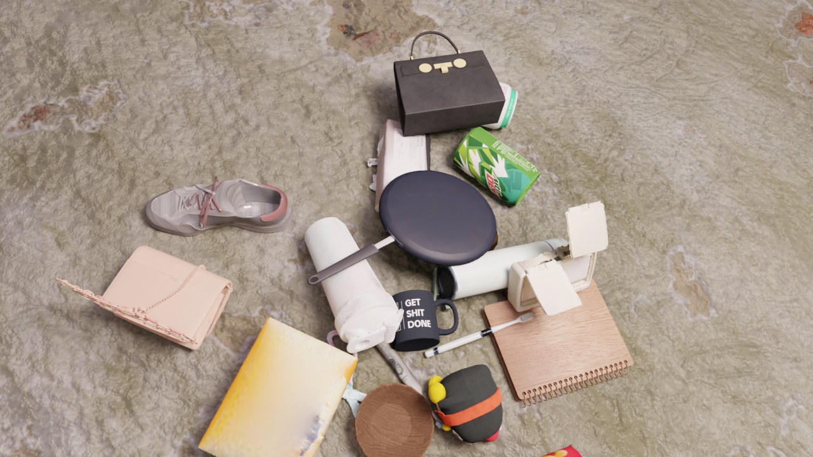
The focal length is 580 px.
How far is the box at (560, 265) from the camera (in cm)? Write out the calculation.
Endpoints: (508, 300), (604, 206)
Actual size: about 20.4 cm
Apparent size = sqrt((604 - 508)^2 + (300 - 206)^2) = 134 px
Depth = focal length * actual size / apparent size = 580 * 20.4 / 134 = 88.3 cm
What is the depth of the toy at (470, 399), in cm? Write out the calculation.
Endpoints: (471, 366), (471, 443)
Actual size: about 11.3 cm
Apparent size = 443 - 366 = 77 px
Depth = focal length * actual size / apparent size = 580 * 11.3 / 77 = 85.1 cm
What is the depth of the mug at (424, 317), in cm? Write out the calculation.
Endpoints: (400, 323), (458, 323)
Actual size: about 9.1 cm
Apparent size = 458 - 400 = 58 px
Depth = focal length * actual size / apparent size = 580 * 9.1 / 58 = 91.0 cm
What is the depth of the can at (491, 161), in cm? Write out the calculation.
Endpoints: (461, 140), (528, 190)
Actual size: about 15.2 cm
Apparent size = sqrt((528 - 461)^2 + (190 - 140)^2) = 84 px
Depth = focal length * actual size / apparent size = 580 * 15.2 / 84 = 105.0 cm
